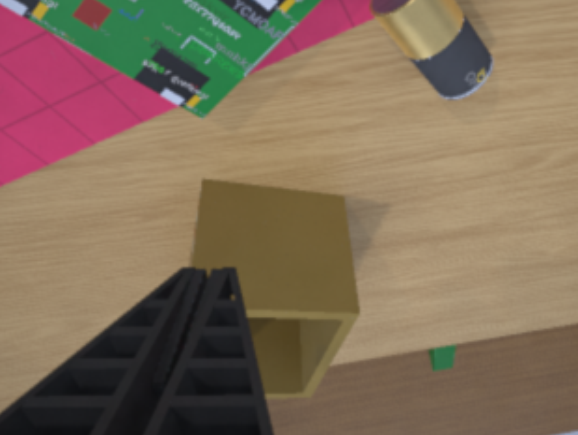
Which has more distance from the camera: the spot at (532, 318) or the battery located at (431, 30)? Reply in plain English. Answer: The spot at (532, 318) is further away.
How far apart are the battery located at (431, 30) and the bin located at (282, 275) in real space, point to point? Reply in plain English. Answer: About 0.154 m.
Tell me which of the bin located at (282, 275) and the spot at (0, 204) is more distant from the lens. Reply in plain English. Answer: The spot at (0, 204) is further.
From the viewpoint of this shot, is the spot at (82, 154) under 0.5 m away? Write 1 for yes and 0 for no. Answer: 1
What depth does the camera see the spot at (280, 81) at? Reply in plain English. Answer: The camera is 0.274 m from the spot at (280, 81).
